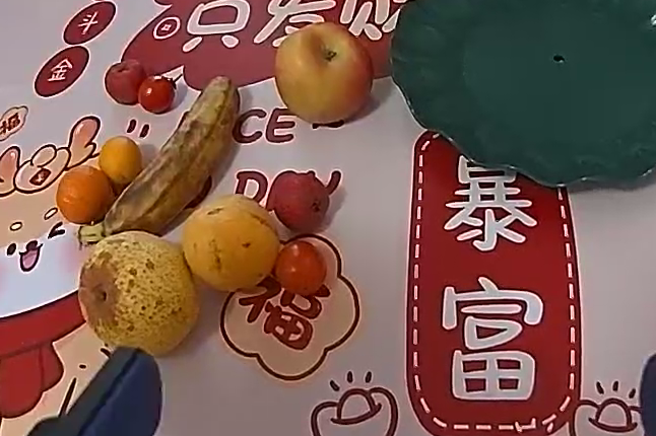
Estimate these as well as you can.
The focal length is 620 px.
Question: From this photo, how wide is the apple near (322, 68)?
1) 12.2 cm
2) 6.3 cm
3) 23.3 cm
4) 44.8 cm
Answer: 2) 6.3 cm

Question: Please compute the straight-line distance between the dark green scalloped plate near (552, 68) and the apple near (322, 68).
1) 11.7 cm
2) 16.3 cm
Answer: 2) 16.3 cm

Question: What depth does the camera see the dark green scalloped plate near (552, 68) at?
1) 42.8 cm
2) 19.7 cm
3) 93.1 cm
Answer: 1) 42.8 cm

